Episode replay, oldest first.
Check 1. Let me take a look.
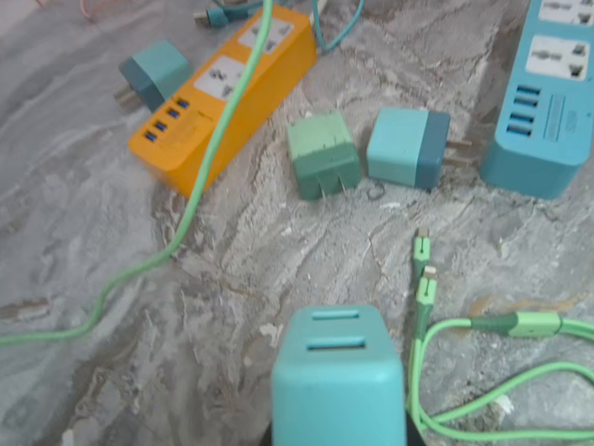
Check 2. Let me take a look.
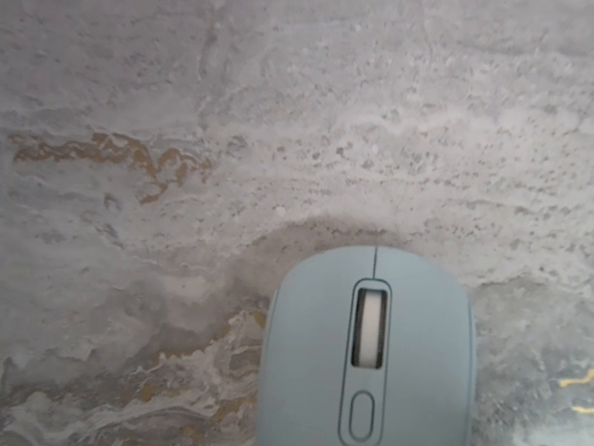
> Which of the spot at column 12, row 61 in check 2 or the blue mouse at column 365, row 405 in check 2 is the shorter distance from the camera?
the blue mouse at column 365, row 405 in check 2
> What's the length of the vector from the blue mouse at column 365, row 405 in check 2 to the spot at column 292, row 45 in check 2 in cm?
roughly 10.7 centimeters
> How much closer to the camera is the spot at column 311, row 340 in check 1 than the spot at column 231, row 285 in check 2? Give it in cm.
5.5 centimeters
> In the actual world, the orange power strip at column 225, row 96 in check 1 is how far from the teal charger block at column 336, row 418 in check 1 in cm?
roughly 21.3 centimeters
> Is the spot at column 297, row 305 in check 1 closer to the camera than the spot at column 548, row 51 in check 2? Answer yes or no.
no
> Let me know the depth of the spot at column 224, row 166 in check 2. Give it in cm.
roughly 12.9 centimeters
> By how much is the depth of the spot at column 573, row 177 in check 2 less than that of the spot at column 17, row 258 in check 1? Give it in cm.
14.9 centimeters
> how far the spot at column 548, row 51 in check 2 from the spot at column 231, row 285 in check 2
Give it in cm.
roughly 12.5 centimeters
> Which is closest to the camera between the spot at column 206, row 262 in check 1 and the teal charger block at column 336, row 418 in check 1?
the teal charger block at column 336, row 418 in check 1
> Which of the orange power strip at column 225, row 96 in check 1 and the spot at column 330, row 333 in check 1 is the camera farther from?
the orange power strip at column 225, row 96 in check 1
